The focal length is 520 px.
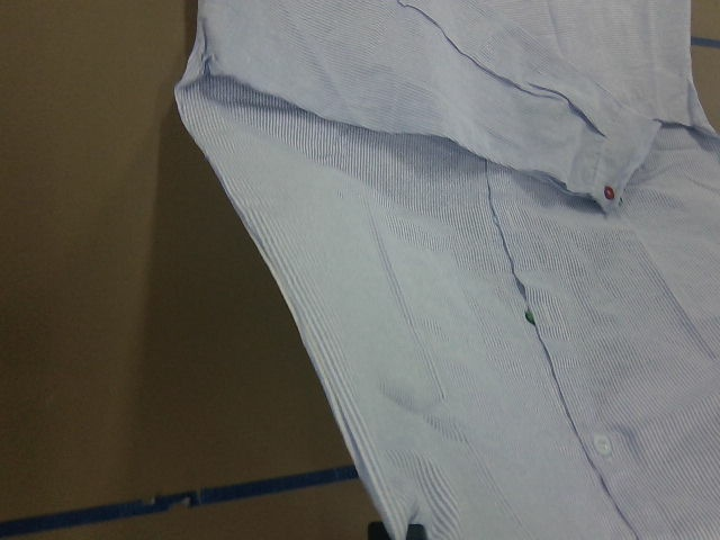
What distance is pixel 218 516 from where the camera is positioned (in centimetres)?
37.2

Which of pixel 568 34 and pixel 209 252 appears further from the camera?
pixel 568 34

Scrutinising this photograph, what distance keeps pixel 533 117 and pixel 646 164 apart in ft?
0.470

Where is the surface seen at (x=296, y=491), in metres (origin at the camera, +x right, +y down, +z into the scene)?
(-0.048, 0.162, 0.390)

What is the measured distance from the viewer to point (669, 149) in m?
0.552

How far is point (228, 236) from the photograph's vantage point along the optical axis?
0.402 m

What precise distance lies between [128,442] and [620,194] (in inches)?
19.04

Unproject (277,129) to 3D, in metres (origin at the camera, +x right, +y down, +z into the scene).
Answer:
(-0.066, -0.113, 0.414)

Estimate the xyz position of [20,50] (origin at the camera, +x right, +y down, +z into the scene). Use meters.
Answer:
(-0.245, -0.161, 0.375)

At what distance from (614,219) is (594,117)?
105 millimetres

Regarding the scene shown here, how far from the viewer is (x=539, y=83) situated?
502 millimetres

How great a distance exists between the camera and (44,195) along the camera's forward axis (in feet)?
1.207

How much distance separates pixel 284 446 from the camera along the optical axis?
15.45 inches

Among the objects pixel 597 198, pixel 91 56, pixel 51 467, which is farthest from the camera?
pixel 597 198

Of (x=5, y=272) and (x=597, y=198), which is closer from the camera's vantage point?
(x=5, y=272)

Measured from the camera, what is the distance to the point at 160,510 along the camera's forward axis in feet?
1.186

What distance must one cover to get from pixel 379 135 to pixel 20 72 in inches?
10.54

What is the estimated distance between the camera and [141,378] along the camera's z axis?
14.60 inches

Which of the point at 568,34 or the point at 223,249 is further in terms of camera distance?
the point at 568,34

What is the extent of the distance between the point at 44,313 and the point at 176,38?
22.9cm

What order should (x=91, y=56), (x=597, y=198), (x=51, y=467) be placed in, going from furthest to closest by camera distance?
(x=597, y=198)
(x=91, y=56)
(x=51, y=467)

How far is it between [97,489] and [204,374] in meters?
0.101

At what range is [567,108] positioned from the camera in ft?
1.657
